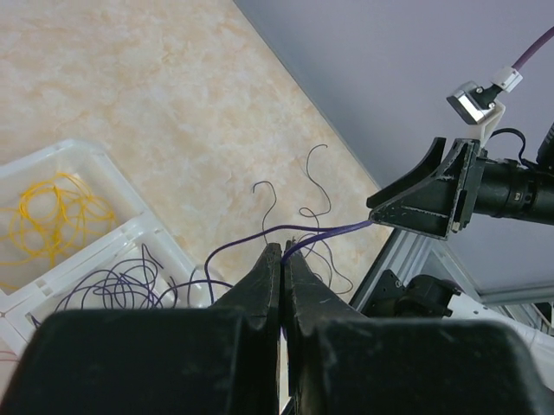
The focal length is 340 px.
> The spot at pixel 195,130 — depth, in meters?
0.548 m or so.
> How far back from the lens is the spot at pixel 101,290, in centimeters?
It's 39.9 cm away.
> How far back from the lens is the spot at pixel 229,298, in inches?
Approximately 3.4 in.
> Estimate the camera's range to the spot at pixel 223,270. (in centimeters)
About 50.0 cm.
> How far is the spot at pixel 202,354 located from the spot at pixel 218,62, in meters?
Around 0.664 m.
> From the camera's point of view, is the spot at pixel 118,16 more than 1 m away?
nope
